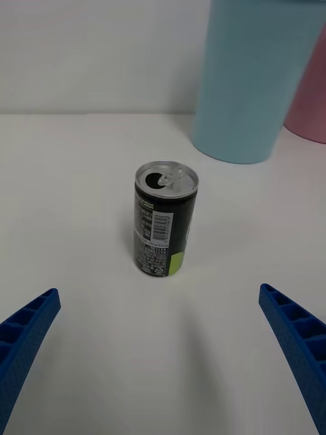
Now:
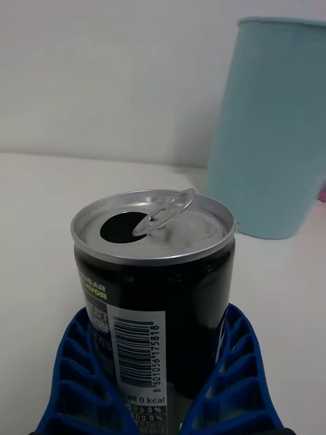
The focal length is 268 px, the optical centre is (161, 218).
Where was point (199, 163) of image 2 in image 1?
[191, 109]
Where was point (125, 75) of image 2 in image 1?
[122, 37]
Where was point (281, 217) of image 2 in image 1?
[252, 145]
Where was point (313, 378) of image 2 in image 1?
[261, 237]
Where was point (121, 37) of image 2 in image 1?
[116, 1]
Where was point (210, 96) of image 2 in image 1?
[196, 48]
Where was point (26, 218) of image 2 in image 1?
[64, 161]
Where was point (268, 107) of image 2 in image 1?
[235, 60]
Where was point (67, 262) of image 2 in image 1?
[101, 186]
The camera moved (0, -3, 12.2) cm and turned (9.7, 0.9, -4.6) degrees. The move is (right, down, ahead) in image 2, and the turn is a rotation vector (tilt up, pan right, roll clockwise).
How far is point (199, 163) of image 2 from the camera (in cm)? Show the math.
Match in image 1: (191, 109)
Lens distortion: small
Without the rotation = (191, 109) rotated by (-9.7, -0.9, 4.6) degrees = (192, 161)
Disparity in x = 192 − 199 = -7 px, too small to triangulate
Estimated depth ≈ 50.1 cm
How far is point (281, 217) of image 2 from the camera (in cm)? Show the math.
Match in image 1: (252, 145)
Lens distortion: small
Without the rotation = (252, 145) rotated by (-9.7, -0.9, 4.6) degrees = (248, 199)
Disparity in x = 248 − 281 = -33 px
Pixels from centre = 248 − 161 = 87 px
Depth = (focal length × move right − pixels from centre × move ahead) ÷ disparity = (268 × 0 − 87 × 12.2) ÷ (-33) = (0 − 1061.4) ÷ (-33) = -1061.4 ÷ (-33) = 32.2 cm
